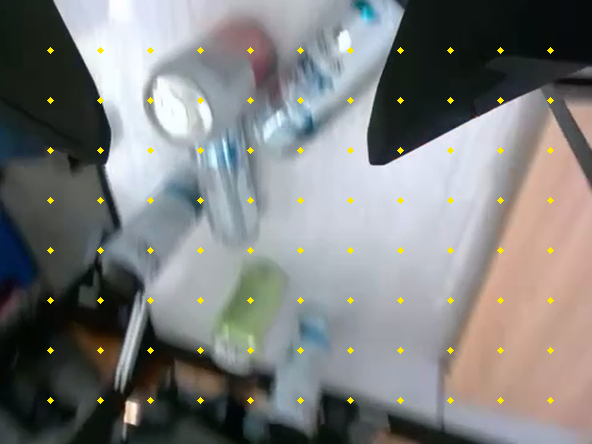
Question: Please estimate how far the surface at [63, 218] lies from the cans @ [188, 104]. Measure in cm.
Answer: Going straight from the surface at [63, 218] to the cans @ [188, 104] covers 230.3 cm.

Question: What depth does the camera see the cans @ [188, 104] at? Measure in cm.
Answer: Judging by eye, the cans @ [188, 104] are 26.5 cm from the camera.

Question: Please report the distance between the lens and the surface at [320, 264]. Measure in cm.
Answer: The scene depth at the surface at [320, 264] is 50.1 cm.

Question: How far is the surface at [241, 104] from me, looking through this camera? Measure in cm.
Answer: In camera coordinates, the surface at [241, 104] has a depth of 29.5 cm.

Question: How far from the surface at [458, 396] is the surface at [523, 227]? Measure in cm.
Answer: The vector from the surface at [523, 227] to the surface at [458, 396] has a length of 27.1 cm.

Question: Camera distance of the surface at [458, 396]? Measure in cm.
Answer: From where the picture was taken, the surface at [458, 396] is about 50.6 cm away.

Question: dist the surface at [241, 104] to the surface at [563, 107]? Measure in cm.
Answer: Taking depth into account, the surface at [241, 104] and the surface at [563, 107] are 21.4 cm apart.

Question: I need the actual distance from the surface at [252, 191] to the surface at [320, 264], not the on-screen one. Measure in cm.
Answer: The vector from the surface at [252, 191] to the surface at [320, 264] has a length of 13.2 cm.

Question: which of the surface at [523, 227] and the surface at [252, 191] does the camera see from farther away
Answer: Of the two, the surface at [523, 227] and the surface at [252, 191], the farther is the surface at [252, 191].

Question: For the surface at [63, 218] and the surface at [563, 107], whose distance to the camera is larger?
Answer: Of the surface at [63, 218] and the surface at [563, 107], the more distant from the viewpoint is the surface at [63, 218].

